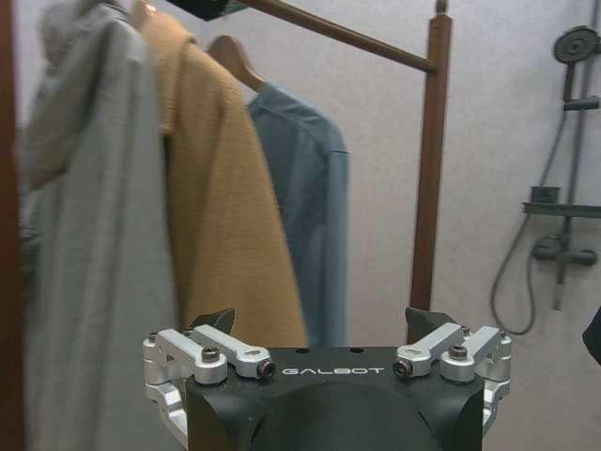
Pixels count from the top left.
what's the real distance pixel (192, 138) to pixel (542, 322)
Give it in centimeters.
Answer:
152 cm
300 cm — is pixel (542, 322) closer than that to the camera? Answer yes or no.
Answer:
yes
Range to pixel (98, 308), in centimeters?
Answer:
25 cm
What distance is pixel (516, 312) from the camera at, in centimeters?
Answer:
142 cm
Which one is farther, camera-wise: pixel (564, 114) or pixel (192, 138)?
Answer:
pixel (564, 114)
Find the depth of pixel (311, 79). Give it in centimeters.
Answer:
191 cm
Depth estimate for pixel (19, 408), please. Give it in centimeters.
Answer:
41 cm
